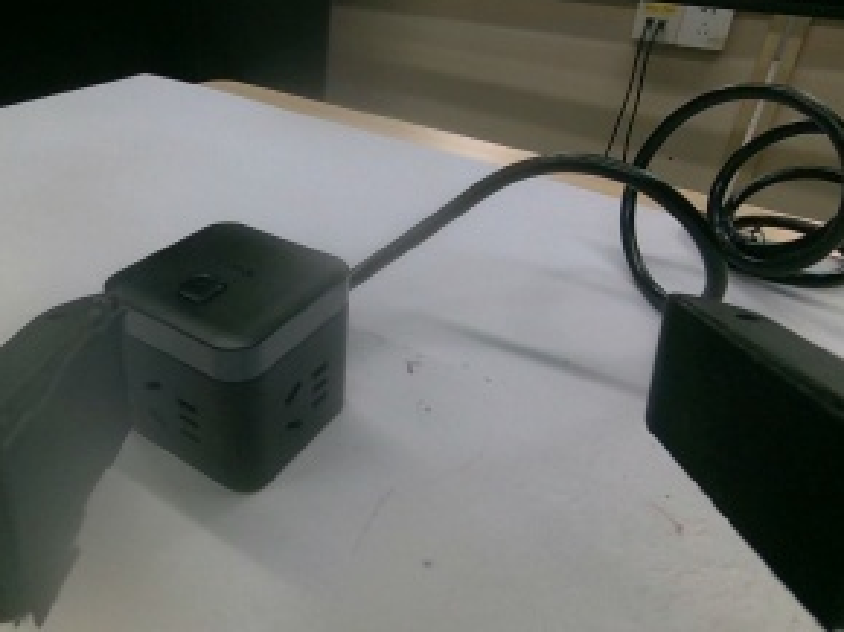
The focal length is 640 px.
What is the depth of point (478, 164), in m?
0.434
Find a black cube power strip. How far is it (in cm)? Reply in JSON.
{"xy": [234, 298], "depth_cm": 18.5}
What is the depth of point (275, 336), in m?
0.174
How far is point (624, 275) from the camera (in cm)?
31.3
